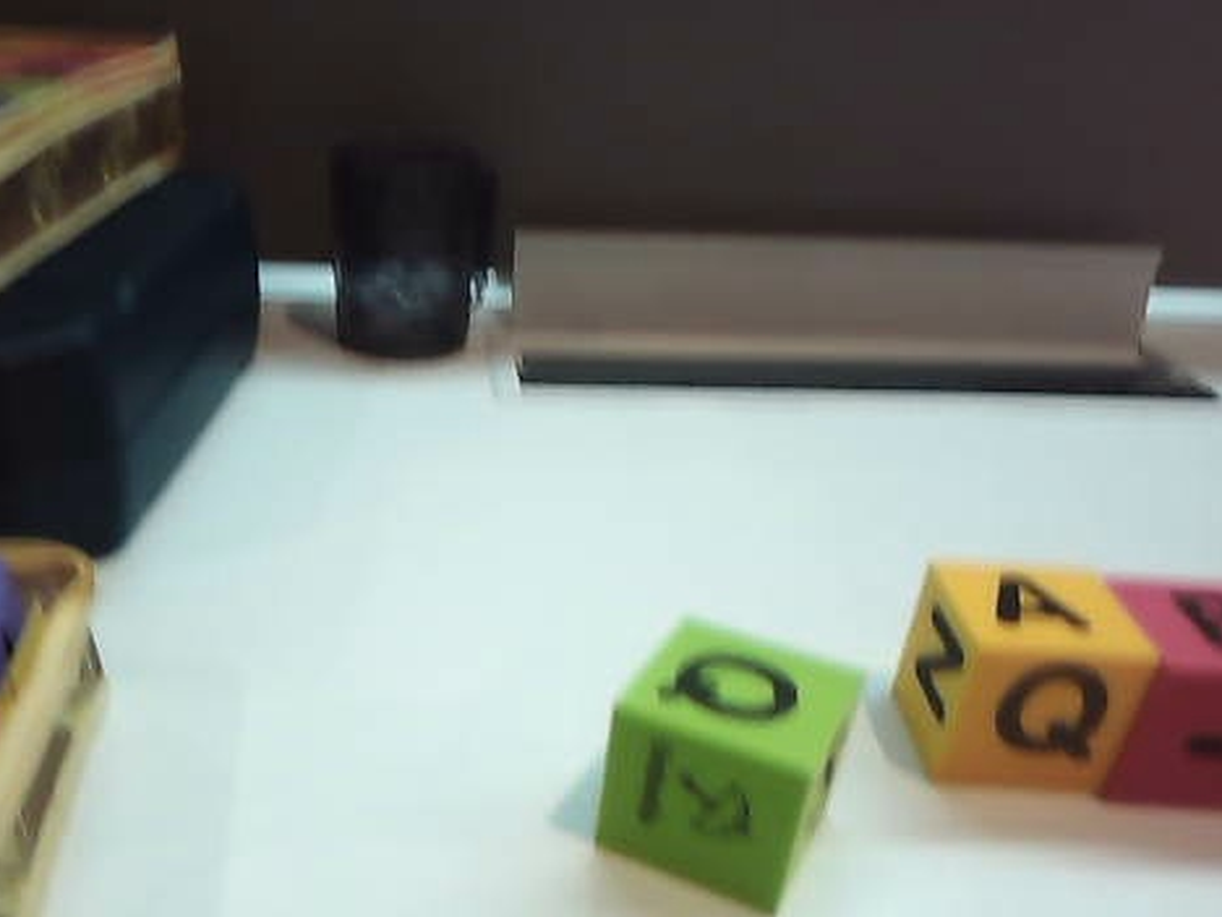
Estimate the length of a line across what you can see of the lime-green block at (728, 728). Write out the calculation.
Physical size ≈ 6.8 cm
Endpoints: (680, 875), (759, 638)
Size in the image = √((759 - 680)² + (875 - 638)²) = 250 px
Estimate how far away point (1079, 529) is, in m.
0.500
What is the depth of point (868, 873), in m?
0.321
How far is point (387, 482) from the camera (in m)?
0.515
